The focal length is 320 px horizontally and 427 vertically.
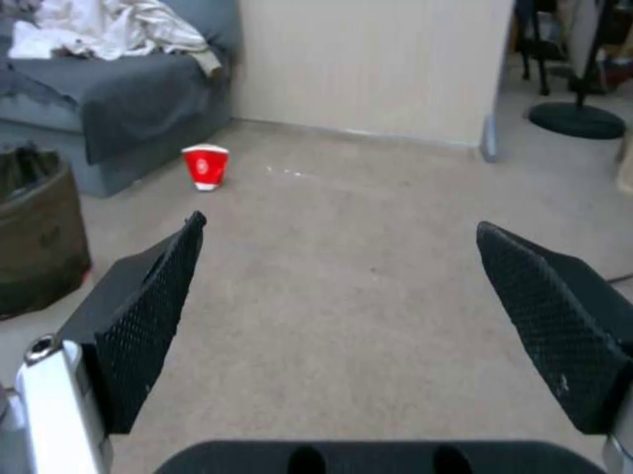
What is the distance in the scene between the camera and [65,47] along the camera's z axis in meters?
1.097

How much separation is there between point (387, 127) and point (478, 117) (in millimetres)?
362

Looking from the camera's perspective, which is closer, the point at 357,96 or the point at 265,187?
the point at 265,187

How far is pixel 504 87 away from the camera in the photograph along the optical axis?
2106mm

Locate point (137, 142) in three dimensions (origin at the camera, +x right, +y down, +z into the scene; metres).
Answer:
(-0.593, -0.238, 1.058)

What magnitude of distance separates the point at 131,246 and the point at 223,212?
249mm

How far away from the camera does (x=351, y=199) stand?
1010 millimetres

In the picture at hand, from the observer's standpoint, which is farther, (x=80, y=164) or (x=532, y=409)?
(x=80, y=164)

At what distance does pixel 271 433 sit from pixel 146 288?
446mm

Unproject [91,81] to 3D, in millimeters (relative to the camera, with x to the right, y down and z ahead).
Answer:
(-646, -339, 915)

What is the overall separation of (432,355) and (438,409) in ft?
0.294

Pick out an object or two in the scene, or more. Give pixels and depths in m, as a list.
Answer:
- trash can (37,230): 0.492 m

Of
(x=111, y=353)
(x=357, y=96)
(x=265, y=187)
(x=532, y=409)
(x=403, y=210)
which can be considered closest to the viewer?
(x=111, y=353)

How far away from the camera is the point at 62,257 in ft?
1.760

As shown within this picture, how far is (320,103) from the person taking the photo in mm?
1459

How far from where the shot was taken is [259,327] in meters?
0.630

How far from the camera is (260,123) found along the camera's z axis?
1584 mm

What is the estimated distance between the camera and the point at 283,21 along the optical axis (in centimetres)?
137.6
